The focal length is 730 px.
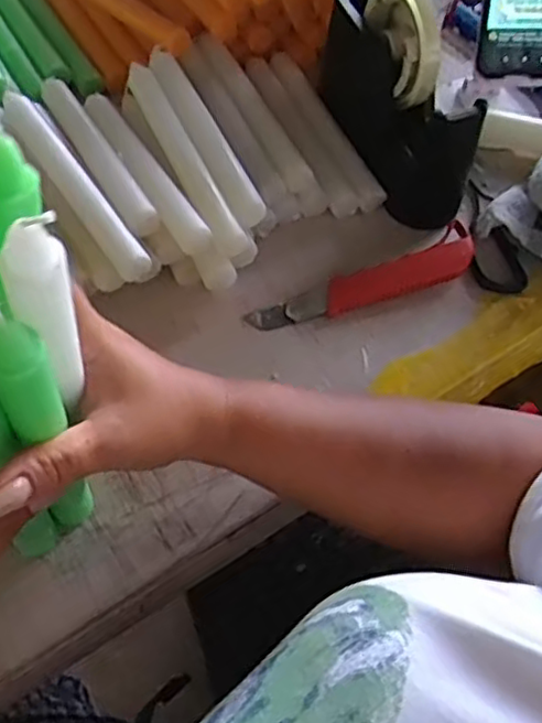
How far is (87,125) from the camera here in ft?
1.776

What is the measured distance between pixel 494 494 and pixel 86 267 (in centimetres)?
28.6

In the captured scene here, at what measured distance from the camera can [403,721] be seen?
0.248 m

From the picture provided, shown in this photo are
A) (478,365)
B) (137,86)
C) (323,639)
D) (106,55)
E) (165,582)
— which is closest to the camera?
(323,639)

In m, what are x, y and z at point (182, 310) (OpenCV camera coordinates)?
(-0.061, -0.036, 0.501)

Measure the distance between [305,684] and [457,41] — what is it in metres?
0.615

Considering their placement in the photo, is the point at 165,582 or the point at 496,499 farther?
the point at 165,582

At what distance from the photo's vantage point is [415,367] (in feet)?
1.629

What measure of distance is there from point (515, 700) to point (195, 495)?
0.236 metres

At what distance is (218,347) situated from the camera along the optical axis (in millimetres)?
493

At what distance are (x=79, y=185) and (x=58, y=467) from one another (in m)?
0.248

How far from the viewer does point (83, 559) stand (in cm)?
41.1

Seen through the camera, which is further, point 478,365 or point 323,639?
point 478,365

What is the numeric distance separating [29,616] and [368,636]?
20.6cm

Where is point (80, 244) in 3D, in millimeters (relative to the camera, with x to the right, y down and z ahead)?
(-127, -79, 480)

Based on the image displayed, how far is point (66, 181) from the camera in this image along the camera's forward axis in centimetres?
48.9

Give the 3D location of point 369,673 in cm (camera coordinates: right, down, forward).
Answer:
(3.5, 11.1, 27.0)

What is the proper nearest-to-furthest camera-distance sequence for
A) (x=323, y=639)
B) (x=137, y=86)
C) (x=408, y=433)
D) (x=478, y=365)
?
(x=323, y=639) → (x=408, y=433) → (x=478, y=365) → (x=137, y=86)

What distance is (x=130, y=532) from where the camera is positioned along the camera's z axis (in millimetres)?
422

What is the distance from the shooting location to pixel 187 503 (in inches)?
17.06

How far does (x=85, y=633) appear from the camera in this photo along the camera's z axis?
0.405 m

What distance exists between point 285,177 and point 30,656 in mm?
352

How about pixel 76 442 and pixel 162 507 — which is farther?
pixel 162 507
